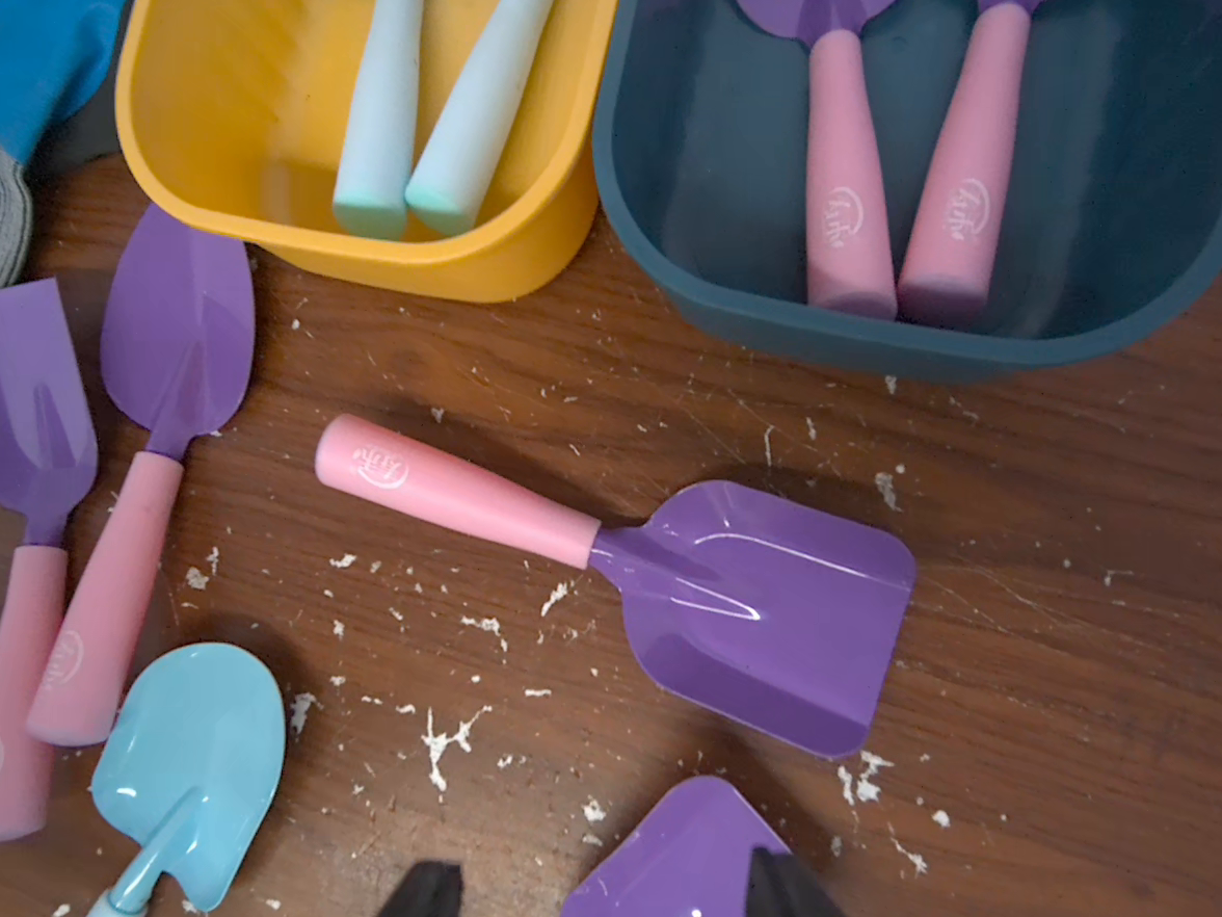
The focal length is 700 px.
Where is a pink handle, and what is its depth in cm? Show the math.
Position in the image: (372, 462)
Opposite edges: (320, 443), (592, 545)
Span in the image = sqrt((592 - 320)^2 + (545 - 443)^2) = 290 px
Actual span: about 10.2 cm
Distance from the camera = focal length * actual span / span in the image = 700 * 10.2 / 290 = 24.6 cm
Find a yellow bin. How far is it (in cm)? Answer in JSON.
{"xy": [247, 33], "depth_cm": 27.6}
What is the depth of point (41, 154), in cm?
31.9
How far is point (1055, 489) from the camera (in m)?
0.23
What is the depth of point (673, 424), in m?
0.26
